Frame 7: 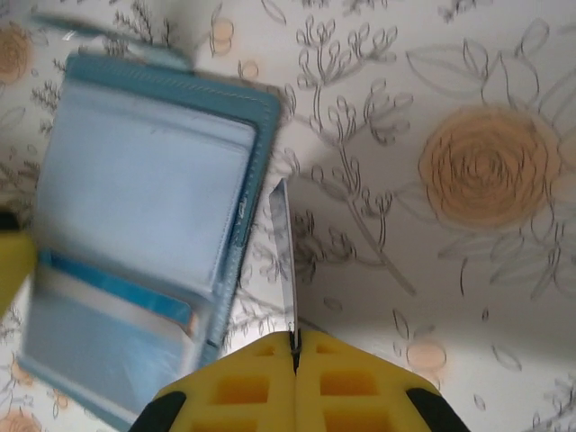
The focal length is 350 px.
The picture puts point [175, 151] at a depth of 0.136 metres.
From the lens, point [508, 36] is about 0.106 metres away.
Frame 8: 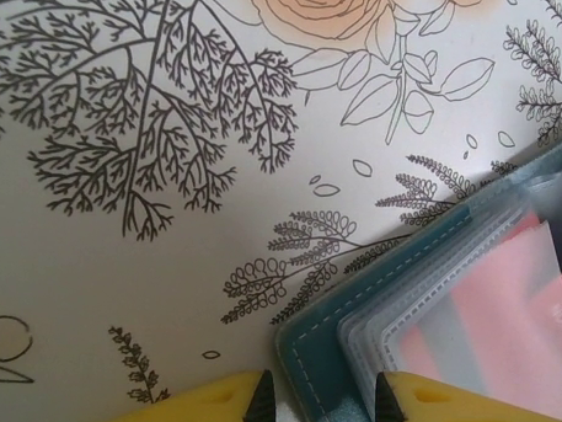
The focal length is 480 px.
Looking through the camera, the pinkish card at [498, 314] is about 0.102 metres away.
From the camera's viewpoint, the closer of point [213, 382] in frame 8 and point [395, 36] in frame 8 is point [213, 382] in frame 8.
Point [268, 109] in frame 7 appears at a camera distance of 0.132 metres.
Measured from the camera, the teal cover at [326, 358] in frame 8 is 0.097 metres away.
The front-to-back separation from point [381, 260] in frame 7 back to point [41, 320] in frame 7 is 0.038 metres.
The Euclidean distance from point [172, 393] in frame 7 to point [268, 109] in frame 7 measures 0.101 metres.
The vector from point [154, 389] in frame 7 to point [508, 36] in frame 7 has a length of 0.180 metres.
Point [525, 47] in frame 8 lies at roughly 0.125 metres from the camera.
